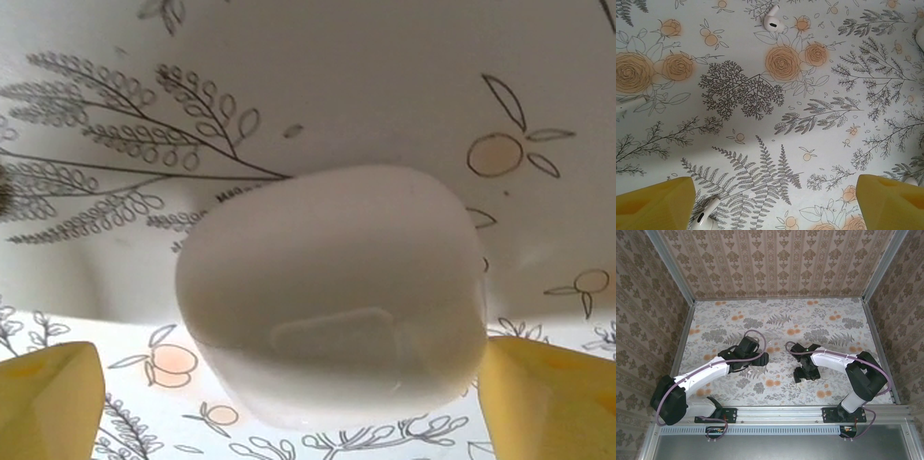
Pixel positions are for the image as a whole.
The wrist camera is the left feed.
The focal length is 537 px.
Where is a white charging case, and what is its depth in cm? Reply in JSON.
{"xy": [334, 291], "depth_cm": 7.7}
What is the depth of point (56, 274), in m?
0.097
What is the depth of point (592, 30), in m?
0.073
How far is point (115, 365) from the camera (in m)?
0.109
